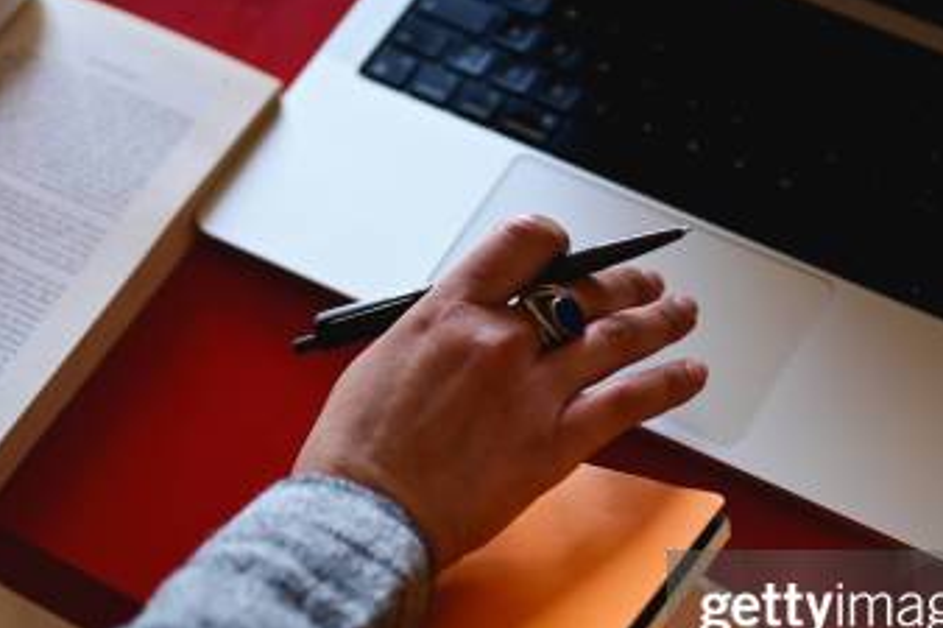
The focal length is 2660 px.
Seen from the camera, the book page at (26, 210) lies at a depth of 980 mm.
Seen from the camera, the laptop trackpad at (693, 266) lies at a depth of 969 mm.
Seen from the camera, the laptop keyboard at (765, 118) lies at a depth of 990 mm.
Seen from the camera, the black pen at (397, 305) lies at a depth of 926 mm.
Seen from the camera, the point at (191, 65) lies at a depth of 1012 mm.
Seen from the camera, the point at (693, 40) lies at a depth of 1012 mm.
